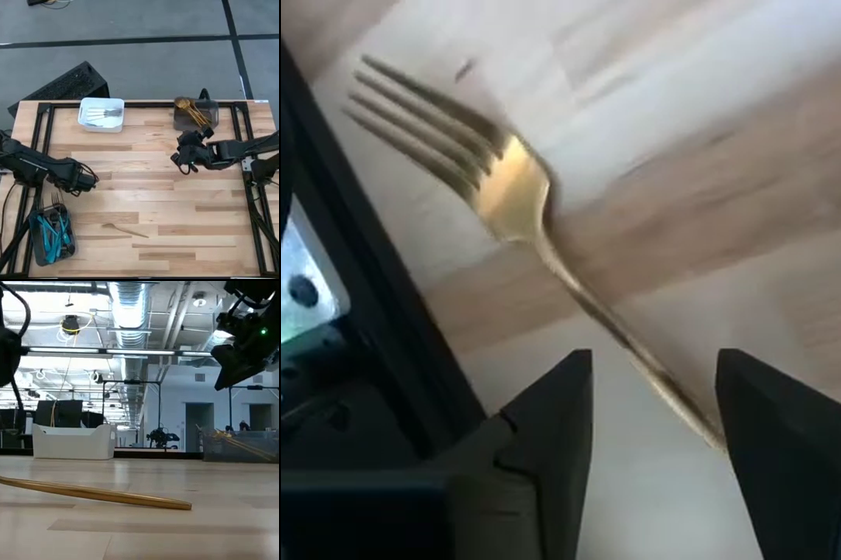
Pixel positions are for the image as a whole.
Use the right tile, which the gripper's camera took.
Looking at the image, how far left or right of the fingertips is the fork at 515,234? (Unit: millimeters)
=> left 36 millimeters
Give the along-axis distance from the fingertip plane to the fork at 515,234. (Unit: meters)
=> 0.036 meters
